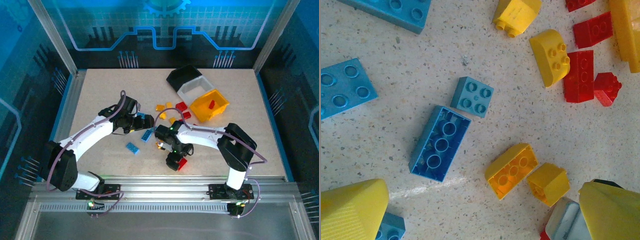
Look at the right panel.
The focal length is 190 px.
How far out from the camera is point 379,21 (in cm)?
15.9

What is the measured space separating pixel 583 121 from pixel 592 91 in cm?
5.5

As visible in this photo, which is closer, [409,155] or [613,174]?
[409,155]

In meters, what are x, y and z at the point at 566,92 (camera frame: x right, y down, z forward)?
(0.115, -0.036, 0.259)

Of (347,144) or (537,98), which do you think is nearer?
(347,144)

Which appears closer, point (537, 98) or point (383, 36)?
point (383, 36)

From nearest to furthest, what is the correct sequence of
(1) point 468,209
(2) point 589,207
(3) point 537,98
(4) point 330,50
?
1. (2) point 589,207
2. (4) point 330,50
3. (1) point 468,209
4. (3) point 537,98

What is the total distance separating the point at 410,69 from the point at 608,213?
17.2 cm

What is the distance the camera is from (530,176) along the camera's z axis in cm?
25.5

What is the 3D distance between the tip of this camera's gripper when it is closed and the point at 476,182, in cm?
13.5

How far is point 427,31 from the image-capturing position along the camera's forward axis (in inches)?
6.97

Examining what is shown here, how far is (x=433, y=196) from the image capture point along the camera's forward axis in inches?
7.92

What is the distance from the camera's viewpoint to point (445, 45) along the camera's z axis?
0.19 m

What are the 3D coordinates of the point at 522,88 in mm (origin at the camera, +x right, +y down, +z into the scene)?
(51, -38, 234)

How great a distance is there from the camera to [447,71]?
0.19 metres

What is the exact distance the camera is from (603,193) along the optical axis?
0.253ft

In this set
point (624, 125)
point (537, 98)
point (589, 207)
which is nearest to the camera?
point (589, 207)

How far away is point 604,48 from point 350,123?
1.122 feet

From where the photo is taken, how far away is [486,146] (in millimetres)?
222

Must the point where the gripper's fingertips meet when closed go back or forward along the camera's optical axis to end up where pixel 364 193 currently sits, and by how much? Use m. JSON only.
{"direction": "back", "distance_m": 0.017}

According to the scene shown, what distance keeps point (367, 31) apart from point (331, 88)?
0.182 ft

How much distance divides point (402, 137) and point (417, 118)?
0.071 ft

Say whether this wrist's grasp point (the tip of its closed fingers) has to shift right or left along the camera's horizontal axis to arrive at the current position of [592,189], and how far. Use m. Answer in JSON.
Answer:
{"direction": "right", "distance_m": 0.047}

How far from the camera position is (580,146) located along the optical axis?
298mm

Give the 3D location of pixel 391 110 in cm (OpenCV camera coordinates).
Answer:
(-7.9, -0.8, 17.3)

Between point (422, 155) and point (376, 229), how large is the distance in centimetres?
9.5

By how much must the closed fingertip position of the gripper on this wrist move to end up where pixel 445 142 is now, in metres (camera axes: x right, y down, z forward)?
(-0.033, -0.013, 0.085)
